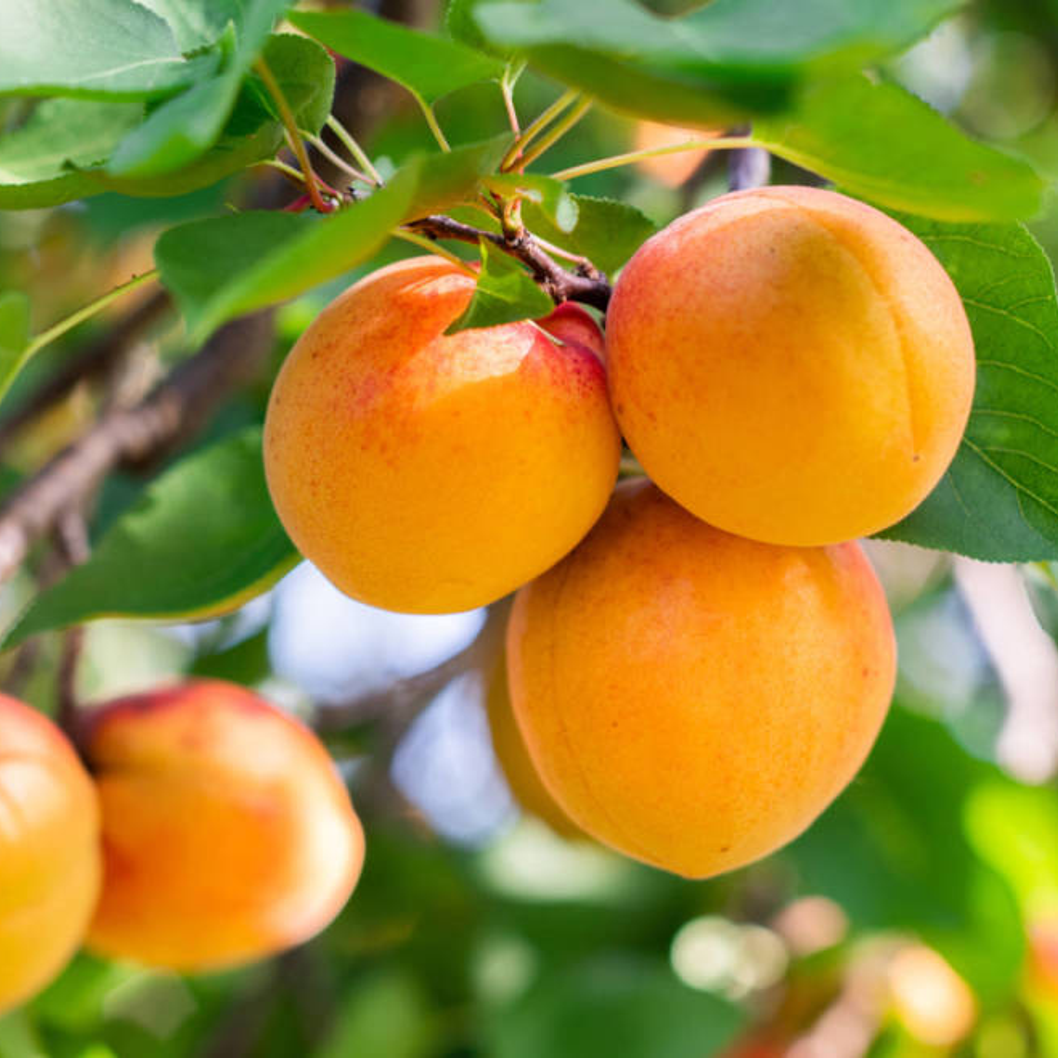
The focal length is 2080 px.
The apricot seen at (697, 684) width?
4.8 centimeters
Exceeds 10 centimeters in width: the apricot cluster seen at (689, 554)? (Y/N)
N
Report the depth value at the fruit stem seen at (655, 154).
23.9 centimeters
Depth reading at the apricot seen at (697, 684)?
25.5 centimeters
